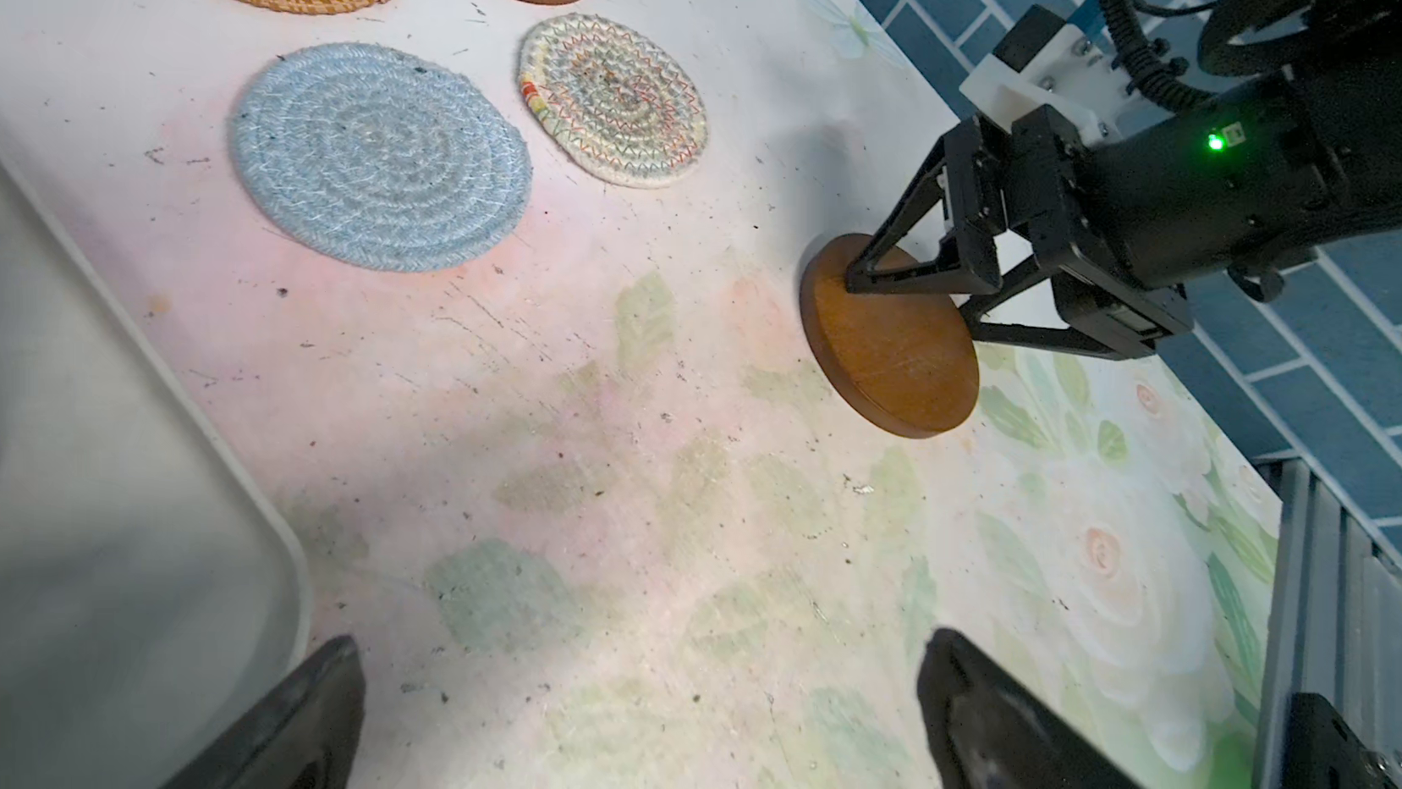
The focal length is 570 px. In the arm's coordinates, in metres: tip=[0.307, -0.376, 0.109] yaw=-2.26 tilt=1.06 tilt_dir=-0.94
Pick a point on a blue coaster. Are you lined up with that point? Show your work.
Blue coaster: pixel (382, 162)
Going straight down, the gripper lands at: (497, 677)
Gap right in the image ≈ -0.067 m
Gap up in the image ≈ 0.162 m
Image right, in the arm's axes = (cos(yaw), sin(yaw)) = (cos(-2.26), sin(-2.26)) = (-0.636, -0.772)
Image up, in the arm's axes = (-sin(yaw), cos(yaw)) = (0.772, -0.636)
Move = gap right × image right + gap up × image up = -0.067 × (-0.636, -0.772) + 0.162 × (0.772, -0.636) = (0.168, -0.051) m
Goal = tip + move = (0.307, -0.376) + (0.168, -0.051) = (0.475, -0.427) m
Length of the move = √(0.168² + (-0.051)²) = 0.176 m
Lined up (within 0.02 m)? 0.176 ≥ 0.02, so no
